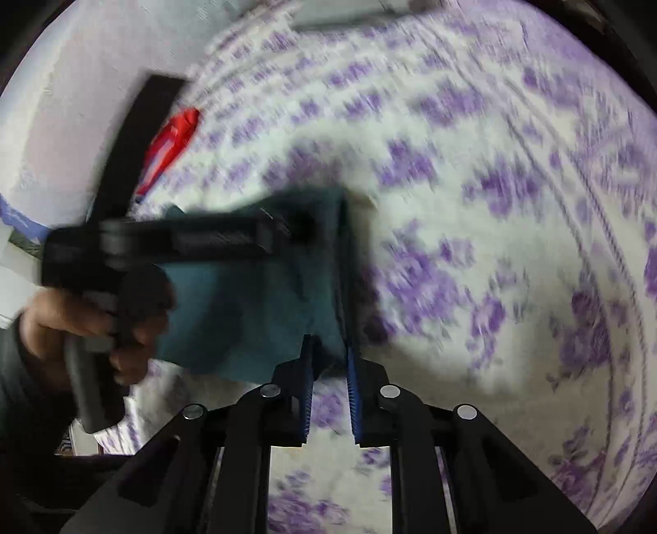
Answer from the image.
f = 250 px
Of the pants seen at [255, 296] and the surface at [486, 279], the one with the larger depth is the pants seen at [255, 296].
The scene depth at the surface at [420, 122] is 16.7 centimeters.
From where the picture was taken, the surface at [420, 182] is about 15.3 centimeters away.
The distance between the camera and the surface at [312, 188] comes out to 19.2 centimeters.
